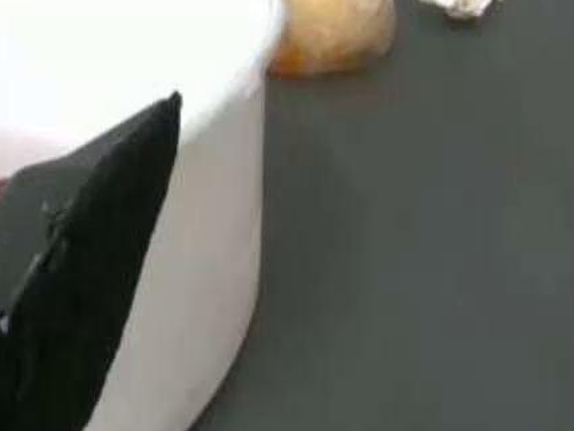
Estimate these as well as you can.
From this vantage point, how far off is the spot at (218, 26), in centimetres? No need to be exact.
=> 28 cm
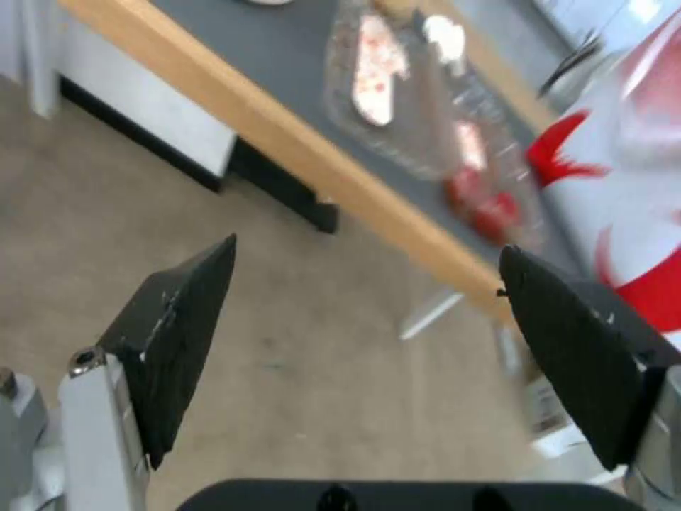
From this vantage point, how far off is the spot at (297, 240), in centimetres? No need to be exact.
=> 127 cm
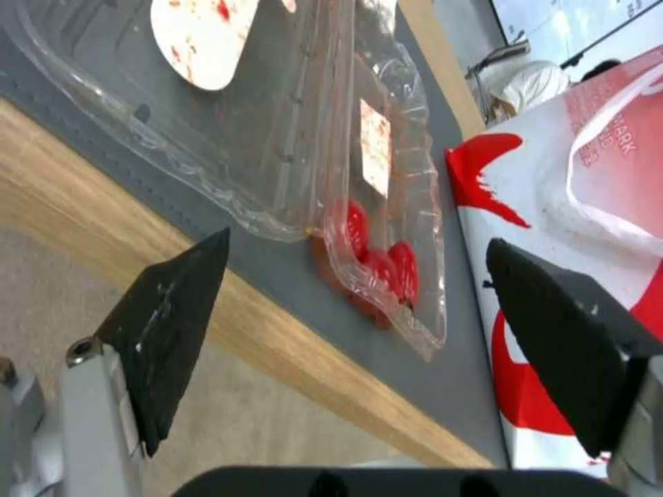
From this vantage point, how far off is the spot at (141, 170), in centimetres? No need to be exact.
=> 11 cm
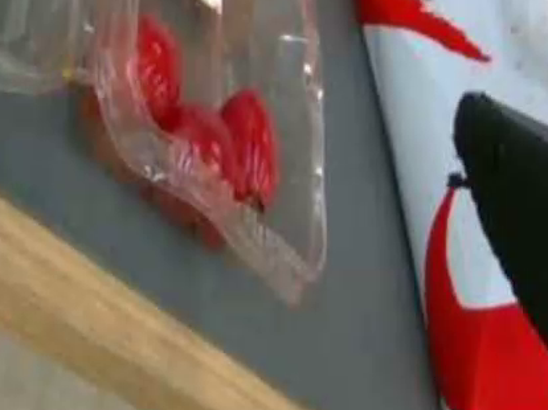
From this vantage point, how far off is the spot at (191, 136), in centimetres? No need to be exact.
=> 18 cm
